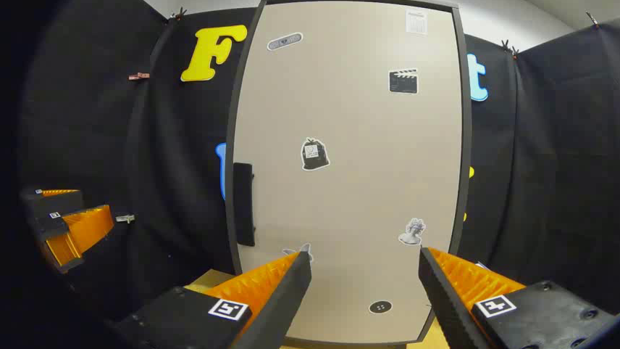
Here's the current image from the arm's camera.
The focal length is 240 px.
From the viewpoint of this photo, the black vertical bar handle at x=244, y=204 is 0.359 m away.
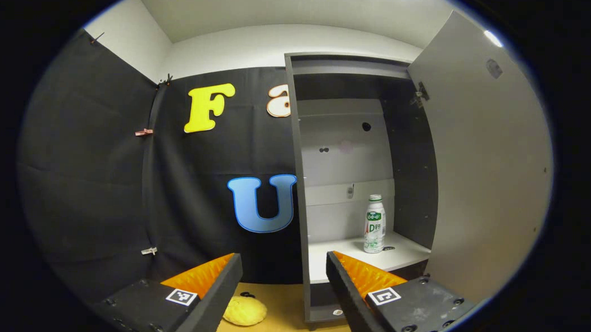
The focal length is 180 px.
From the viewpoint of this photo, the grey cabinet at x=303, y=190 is 0.350 m away.
